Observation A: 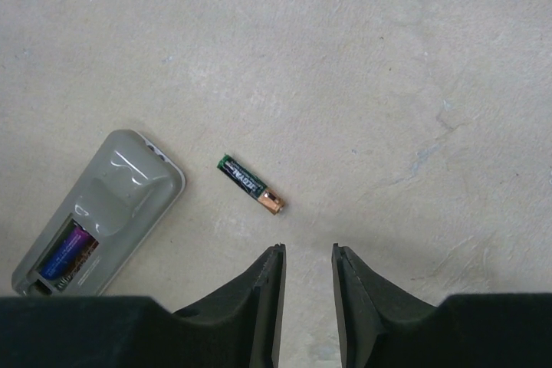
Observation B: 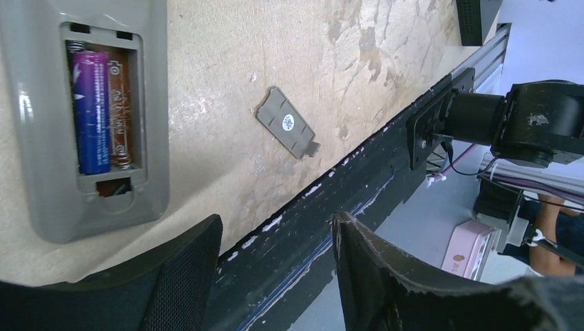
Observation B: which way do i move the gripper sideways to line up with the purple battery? left
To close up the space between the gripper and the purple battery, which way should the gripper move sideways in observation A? left
